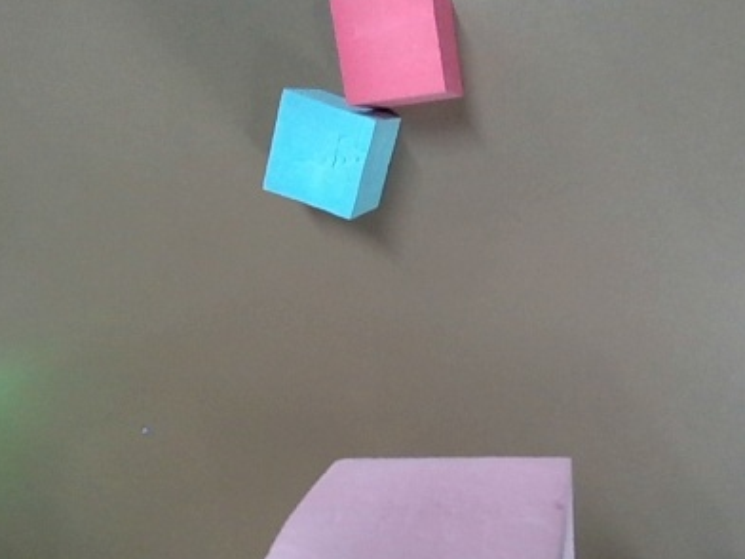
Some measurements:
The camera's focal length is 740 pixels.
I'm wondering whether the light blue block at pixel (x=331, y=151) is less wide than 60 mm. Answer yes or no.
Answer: no
